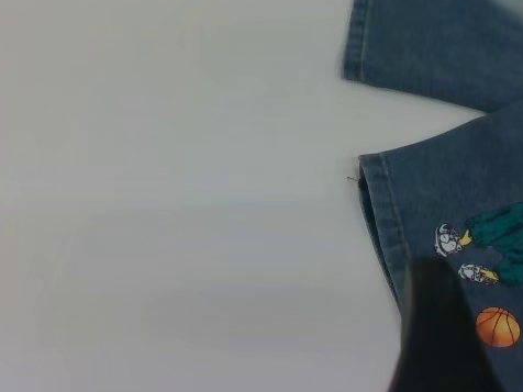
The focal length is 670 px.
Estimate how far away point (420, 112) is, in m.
0.556
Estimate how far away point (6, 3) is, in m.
0.625
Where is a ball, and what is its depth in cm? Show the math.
Position in the image: (497, 327)
Edges: (498, 308), (498, 347)
Span in pixels = 347 − 308 = 39 px
Real span ≈ 2.6 cm
Distance = focal length × real span / span in pixels = 670 × 2.6 / 39 = 44.7 cm
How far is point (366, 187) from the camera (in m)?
0.507
